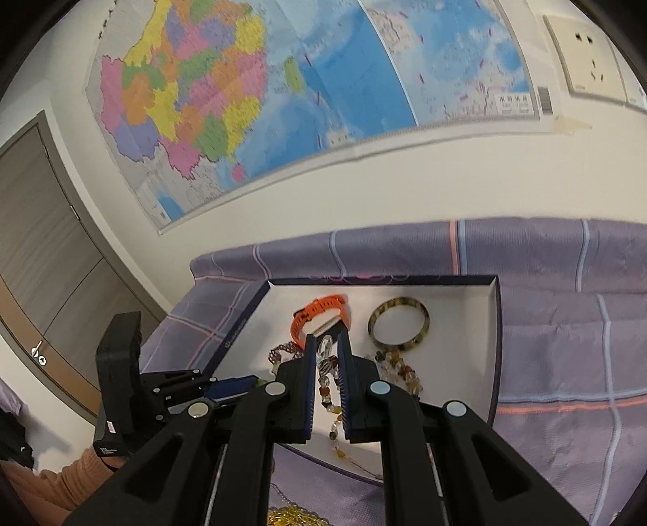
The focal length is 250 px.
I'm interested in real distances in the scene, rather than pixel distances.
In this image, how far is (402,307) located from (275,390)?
199 mm

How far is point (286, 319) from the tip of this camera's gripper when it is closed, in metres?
0.191

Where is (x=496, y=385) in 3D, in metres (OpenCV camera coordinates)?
(0.117, 0.072, 0.127)

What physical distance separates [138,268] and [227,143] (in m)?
1.280

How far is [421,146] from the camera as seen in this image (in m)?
0.217

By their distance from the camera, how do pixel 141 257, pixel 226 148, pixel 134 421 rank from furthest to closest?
1. pixel 141 257
2. pixel 226 148
3. pixel 134 421

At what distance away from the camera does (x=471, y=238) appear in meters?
0.236

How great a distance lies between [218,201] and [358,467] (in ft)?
1.513

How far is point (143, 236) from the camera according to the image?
0.775 meters

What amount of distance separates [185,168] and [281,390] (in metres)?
0.484

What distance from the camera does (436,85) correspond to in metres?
0.162

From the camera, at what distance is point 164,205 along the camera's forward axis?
534 millimetres

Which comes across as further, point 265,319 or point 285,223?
point 285,223

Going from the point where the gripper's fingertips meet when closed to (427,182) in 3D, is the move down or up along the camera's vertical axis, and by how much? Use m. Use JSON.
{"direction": "up", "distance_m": 0.144}

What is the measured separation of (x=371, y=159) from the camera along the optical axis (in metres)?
0.254

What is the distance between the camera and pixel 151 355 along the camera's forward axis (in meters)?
0.409

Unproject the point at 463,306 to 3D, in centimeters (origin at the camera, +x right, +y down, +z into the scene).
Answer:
(13.3, 2.5, 21.2)

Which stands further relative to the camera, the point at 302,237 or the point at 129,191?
the point at 129,191

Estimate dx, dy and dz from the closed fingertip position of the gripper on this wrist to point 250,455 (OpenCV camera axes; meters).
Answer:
(-0.019, 0.006, -0.082)

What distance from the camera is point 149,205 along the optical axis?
57.3 cm

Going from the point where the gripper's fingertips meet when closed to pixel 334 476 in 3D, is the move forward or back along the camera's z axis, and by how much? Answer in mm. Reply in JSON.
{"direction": "forward", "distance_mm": 23}

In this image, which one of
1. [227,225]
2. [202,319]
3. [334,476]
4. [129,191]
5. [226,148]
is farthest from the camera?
[129,191]

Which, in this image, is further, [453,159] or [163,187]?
[163,187]

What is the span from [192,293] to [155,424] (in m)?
0.426

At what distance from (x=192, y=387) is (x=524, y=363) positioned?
30.4cm

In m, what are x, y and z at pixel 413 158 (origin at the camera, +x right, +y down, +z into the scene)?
(0.095, -0.130, 0.230)

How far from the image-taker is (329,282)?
29.7 cm
